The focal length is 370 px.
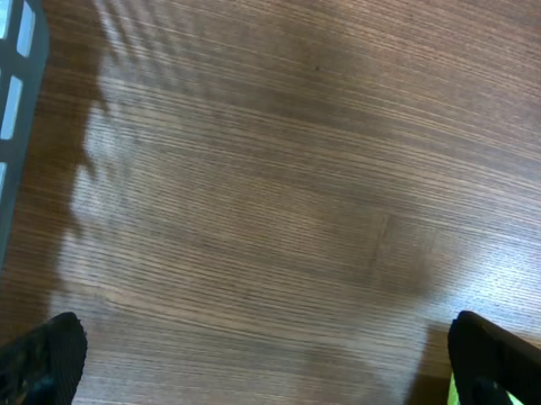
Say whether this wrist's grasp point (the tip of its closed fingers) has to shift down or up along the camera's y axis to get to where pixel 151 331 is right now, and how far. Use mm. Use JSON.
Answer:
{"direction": "down", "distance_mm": 45}

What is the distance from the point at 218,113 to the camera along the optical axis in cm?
22.1

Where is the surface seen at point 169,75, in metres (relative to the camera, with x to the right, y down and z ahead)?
(-0.059, -0.075, 0.215)

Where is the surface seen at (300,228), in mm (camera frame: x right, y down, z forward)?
(19, 17, 235)

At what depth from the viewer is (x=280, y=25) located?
0.223 m

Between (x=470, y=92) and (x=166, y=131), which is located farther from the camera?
(x=470, y=92)

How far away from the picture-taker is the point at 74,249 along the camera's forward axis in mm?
213

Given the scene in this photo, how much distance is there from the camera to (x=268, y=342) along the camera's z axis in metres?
0.237

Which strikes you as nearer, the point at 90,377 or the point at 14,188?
the point at 14,188

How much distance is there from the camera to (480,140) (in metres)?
0.250

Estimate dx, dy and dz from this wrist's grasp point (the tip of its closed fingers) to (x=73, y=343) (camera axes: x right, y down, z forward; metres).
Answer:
(-0.048, 0.002, -0.004)

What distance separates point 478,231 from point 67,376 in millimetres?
259

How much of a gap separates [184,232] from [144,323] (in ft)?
0.200

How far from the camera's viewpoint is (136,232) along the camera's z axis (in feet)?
0.716

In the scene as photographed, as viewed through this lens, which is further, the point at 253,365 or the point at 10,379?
the point at 253,365

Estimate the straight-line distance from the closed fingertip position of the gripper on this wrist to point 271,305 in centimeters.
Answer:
14.4

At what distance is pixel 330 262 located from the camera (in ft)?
0.786

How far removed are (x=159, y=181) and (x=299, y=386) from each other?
162 millimetres

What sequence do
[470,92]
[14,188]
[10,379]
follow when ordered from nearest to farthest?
[10,379]
[14,188]
[470,92]

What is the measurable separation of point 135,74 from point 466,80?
0.698 feet

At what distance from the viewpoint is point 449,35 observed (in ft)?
0.790

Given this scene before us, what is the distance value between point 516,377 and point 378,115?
0.192 m

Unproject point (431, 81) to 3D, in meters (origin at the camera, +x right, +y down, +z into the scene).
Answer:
(0.106, -0.080, 0.241)

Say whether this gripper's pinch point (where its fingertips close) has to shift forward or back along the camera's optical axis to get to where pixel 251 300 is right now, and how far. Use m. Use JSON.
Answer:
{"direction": "forward", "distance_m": 0.138}

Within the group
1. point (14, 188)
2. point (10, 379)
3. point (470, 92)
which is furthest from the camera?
point (470, 92)

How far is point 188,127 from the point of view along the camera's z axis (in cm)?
21.9

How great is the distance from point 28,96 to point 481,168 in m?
0.283
